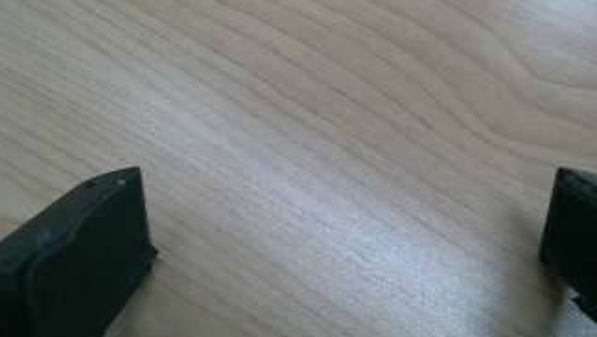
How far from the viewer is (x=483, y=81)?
0.119m

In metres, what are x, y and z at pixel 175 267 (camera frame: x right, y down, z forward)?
(-0.030, 0.025, 0.100)

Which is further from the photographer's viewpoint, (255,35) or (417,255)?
(255,35)

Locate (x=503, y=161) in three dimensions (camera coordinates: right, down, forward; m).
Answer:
(0.057, -0.002, 0.109)

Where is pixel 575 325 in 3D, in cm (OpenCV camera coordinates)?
(6.5, 3.7, 9.2)

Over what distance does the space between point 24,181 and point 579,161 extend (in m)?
0.153

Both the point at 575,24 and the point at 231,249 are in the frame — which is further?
the point at 575,24

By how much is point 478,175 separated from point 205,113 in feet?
0.259

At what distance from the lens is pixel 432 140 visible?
11.2 centimetres

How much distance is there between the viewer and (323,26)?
0.424 feet

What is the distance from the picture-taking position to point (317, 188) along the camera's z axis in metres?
0.107

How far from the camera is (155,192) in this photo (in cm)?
10.8

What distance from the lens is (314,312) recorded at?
9.5 cm

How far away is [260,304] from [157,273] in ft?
0.088

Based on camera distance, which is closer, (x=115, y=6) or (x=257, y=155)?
(x=257, y=155)

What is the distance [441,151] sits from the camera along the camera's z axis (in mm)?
111

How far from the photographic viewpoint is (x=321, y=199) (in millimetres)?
106

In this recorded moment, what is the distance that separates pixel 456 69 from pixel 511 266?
0.060m

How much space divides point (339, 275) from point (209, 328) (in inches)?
1.31

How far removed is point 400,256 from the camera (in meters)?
0.100

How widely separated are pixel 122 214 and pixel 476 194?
0.086 m
